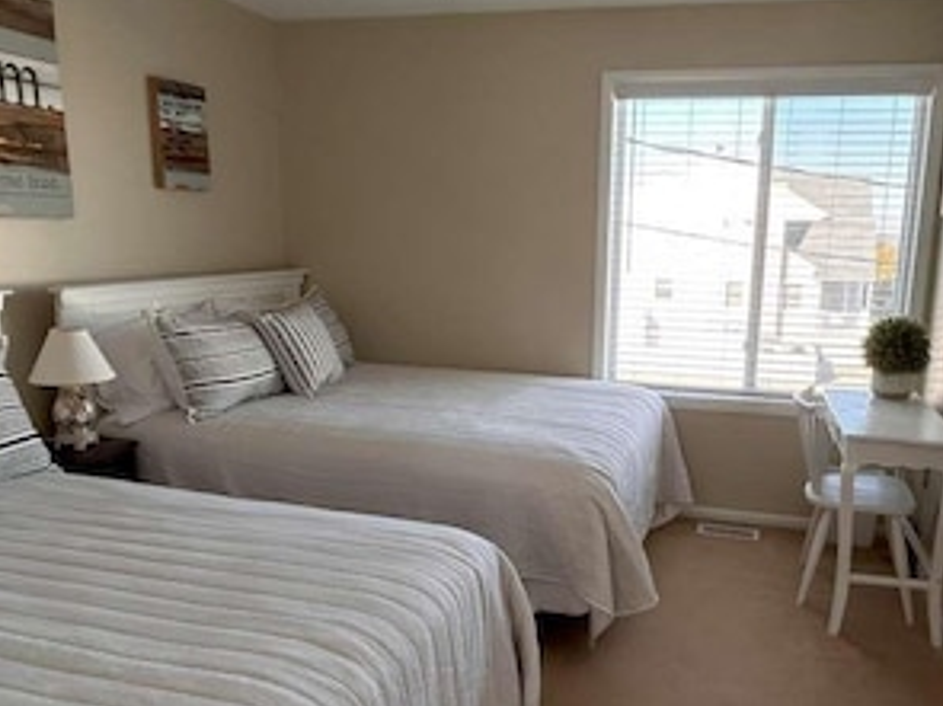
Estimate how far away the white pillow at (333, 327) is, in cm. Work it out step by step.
Edge pixels: (308, 286), (356, 361)
Physical size ≈ 43.7 cm
Size in pixels = √((356 - 308)² + (361 - 286)²) = 89 px
Focal length ≈ 840 px
Depth = focal length × physical size / size in pixels = 840 × 43.7 / 89 = 412.4 cm
